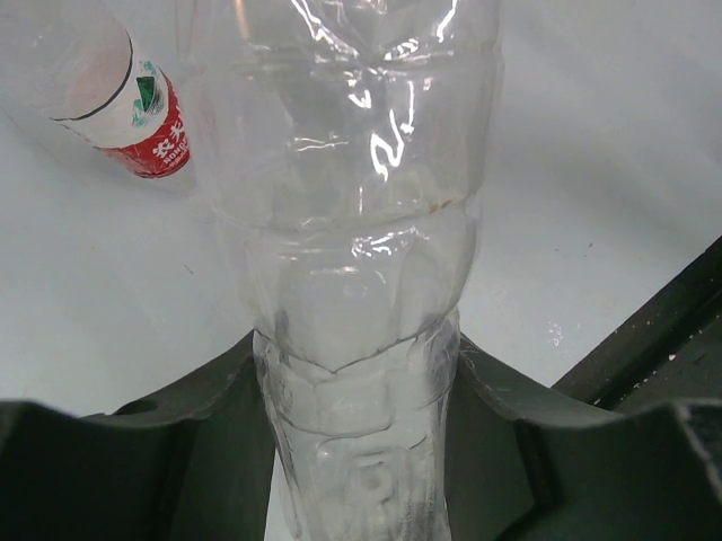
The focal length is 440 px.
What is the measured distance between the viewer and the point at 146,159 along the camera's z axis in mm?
282

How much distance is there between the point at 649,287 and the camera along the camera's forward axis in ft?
1.029

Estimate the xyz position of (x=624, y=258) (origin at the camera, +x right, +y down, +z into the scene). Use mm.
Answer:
(188, -11, 318)

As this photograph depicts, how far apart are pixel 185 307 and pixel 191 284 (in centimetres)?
1.8

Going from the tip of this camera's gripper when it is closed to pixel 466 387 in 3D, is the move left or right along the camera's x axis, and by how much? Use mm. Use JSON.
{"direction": "right", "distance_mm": 24}

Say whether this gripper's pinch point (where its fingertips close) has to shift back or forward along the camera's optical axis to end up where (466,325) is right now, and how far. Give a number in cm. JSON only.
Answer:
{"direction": "forward", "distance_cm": 16.9}

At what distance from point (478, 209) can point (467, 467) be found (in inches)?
10.14

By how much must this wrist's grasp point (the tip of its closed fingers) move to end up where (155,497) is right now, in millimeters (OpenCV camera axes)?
(-27, 13, -90)

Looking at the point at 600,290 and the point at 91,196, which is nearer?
the point at 600,290

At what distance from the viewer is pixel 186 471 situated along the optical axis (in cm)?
6.5

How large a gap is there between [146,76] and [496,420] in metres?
0.257

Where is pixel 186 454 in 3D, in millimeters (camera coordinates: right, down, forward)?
(-26, 27, 65)

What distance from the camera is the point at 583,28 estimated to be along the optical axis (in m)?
0.345

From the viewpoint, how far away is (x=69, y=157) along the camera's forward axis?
0.358 metres

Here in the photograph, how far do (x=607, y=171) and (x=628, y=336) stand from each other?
0.401 ft

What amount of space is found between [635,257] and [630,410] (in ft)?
0.355

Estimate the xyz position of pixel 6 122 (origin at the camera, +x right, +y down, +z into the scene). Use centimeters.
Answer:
(-30.1, -12.7, 36.6)

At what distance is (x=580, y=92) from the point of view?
0.337 meters

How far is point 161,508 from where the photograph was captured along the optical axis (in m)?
0.062

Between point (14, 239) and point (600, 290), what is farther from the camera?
point (14, 239)

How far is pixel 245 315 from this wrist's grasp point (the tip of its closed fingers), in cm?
20.1

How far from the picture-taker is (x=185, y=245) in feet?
1.117

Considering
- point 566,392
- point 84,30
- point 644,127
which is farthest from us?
point 644,127

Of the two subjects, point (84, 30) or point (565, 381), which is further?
point (565, 381)

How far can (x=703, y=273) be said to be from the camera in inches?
12.37

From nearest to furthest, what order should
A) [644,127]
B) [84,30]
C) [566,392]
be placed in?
[84,30] < [566,392] < [644,127]

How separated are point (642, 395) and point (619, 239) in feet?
0.362
